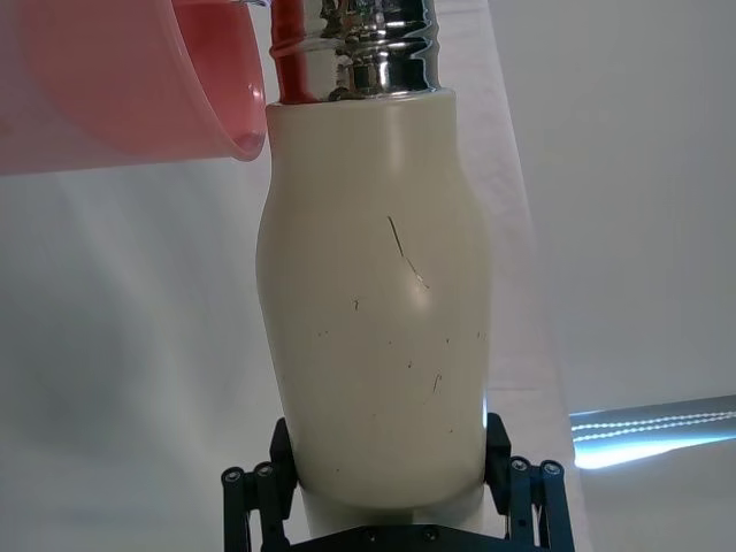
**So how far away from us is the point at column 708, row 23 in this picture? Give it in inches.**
26.1 in

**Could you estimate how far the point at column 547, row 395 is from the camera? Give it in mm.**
547 mm

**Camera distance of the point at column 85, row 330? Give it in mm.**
163 mm

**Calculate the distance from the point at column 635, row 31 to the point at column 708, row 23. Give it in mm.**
107 mm

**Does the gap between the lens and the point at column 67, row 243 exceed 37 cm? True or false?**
False

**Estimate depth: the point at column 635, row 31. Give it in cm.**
66.4 cm

